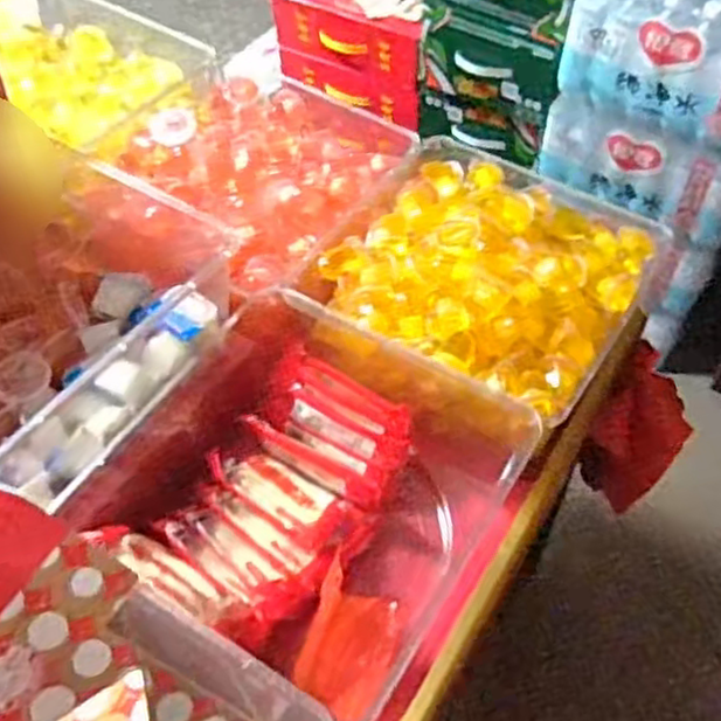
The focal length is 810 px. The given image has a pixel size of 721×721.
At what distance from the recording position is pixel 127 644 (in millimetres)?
512

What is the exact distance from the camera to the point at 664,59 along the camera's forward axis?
1.187 m

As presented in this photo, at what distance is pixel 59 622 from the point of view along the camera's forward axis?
1.638 ft

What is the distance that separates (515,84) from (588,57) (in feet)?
0.566

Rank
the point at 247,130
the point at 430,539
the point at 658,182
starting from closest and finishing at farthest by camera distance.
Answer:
1. the point at 430,539
2. the point at 247,130
3. the point at 658,182

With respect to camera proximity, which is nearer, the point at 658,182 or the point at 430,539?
the point at 430,539

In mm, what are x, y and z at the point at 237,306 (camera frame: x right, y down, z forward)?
(-113, -54, 788)

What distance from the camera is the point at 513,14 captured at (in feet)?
4.314

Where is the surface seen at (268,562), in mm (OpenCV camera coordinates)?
(-76, 173, 723)

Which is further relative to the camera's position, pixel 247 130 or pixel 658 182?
pixel 658 182

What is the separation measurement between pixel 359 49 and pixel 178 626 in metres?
1.278

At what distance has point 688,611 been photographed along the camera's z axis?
1455 millimetres

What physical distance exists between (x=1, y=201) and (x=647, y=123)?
0.976m

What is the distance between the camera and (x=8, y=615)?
49.1 cm

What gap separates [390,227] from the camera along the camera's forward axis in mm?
823

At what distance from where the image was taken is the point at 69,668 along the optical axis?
0.499 meters

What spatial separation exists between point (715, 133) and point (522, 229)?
58.6 centimetres

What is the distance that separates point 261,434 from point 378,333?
0.146 meters

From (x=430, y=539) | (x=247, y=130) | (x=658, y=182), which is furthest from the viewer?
(x=658, y=182)

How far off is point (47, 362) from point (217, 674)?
1.213 ft

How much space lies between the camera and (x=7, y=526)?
0.497m

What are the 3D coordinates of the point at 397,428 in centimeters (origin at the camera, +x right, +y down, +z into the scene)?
(3.9, 6.2, 77.2)
